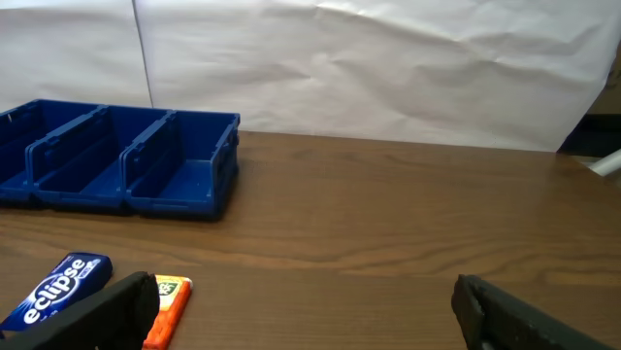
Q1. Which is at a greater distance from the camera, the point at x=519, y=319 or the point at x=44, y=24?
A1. I'd go with the point at x=44, y=24.

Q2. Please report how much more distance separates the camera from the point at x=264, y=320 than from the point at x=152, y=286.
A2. Around 0.177 m deeper.

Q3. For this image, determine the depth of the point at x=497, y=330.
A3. Maybe 0.071 m.

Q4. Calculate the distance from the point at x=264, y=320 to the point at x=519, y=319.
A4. Straight line: 0.230 m.

